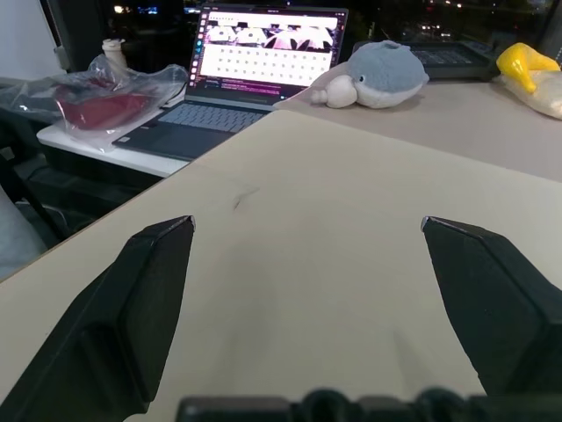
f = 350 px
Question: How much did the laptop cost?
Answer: I can't tell the laptop's price from the photo.

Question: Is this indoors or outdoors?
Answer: Indoors

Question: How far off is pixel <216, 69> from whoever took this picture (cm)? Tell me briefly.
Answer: Roughly 67.0 cm.

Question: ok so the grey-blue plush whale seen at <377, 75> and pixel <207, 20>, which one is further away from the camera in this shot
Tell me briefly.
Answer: Looks like pixel <207, 20>.

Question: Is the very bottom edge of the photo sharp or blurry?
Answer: Blurry

